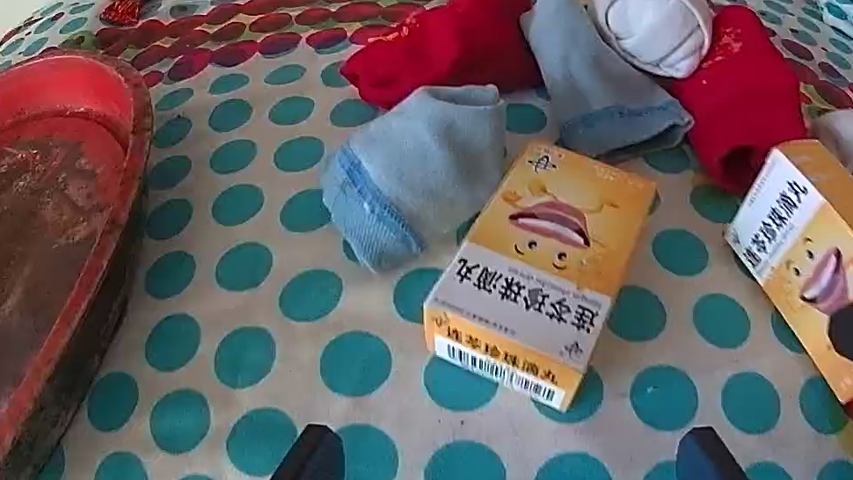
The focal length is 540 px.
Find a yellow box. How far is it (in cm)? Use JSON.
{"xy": [519, 308], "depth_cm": 15.8}
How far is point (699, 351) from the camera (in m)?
0.19
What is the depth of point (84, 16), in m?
0.29
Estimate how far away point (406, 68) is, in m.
0.23
